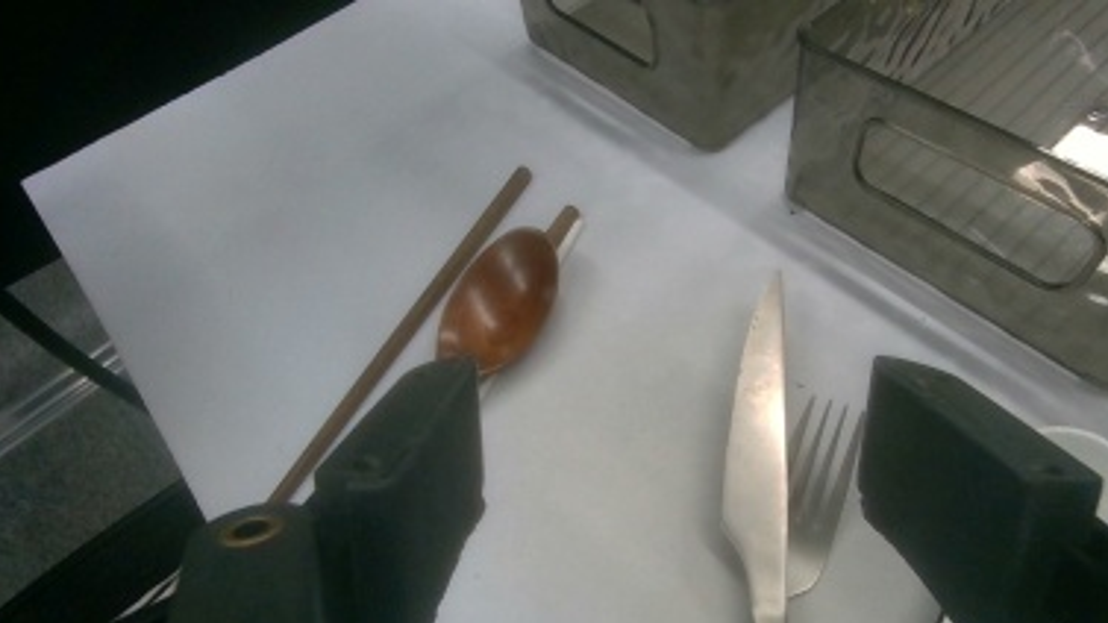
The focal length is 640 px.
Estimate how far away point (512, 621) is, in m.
0.208
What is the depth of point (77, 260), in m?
0.324
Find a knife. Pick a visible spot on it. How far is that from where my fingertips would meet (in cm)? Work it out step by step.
Where the fingertips would meet: pixel (664, 390), depth: about 11.2 cm
Knife: pixel (753, 486), depth: about 20.5 cm
Forward = object depth - fingertip depth = 20.5 - 11.2 = 9.3 cm
Right of the fingertips: about 3.6 cm
Down from the fingertips: about 3.6 cm
Straight-line distance = sqrt(forward^2 + right^2 + down^2) = sqrt(9.3^2 + 3.6^2 + 3.6^2) = 10.6 cm
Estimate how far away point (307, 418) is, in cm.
25.9
